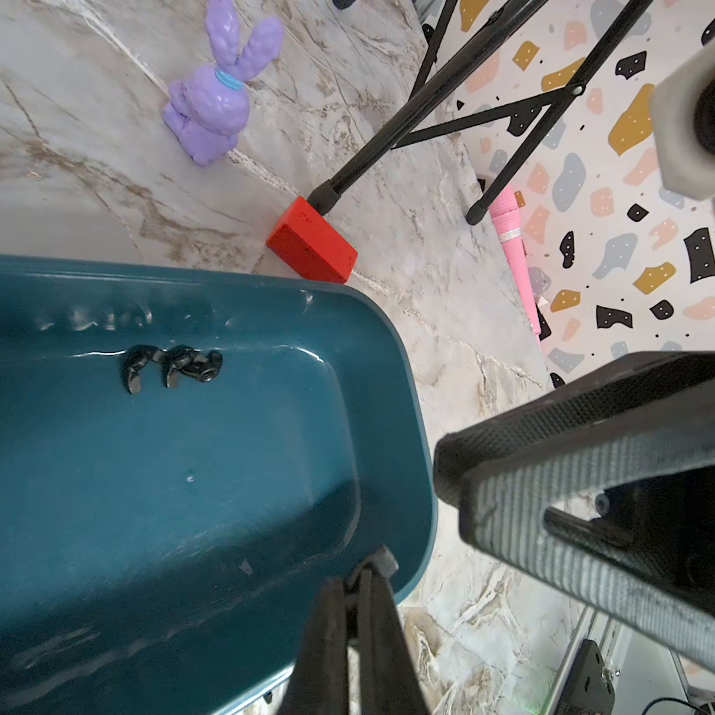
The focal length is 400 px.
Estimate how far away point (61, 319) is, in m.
0.171
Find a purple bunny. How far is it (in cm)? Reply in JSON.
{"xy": [207, 110], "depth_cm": 21.9}
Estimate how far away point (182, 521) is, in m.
0.204
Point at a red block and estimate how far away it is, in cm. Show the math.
Location: (307, 242)
Endpoints: (280, 217), (347, 279)
Size in the image = sqrt((347 - 280)^2 + (279 - 217)^2) = 91 px
Real size ≈ 5.7 cm
Distance from the camera = focal length * real size / size in the image = 400 * 5.7 / 91 = 25.1 cm
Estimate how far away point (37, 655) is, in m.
0.159
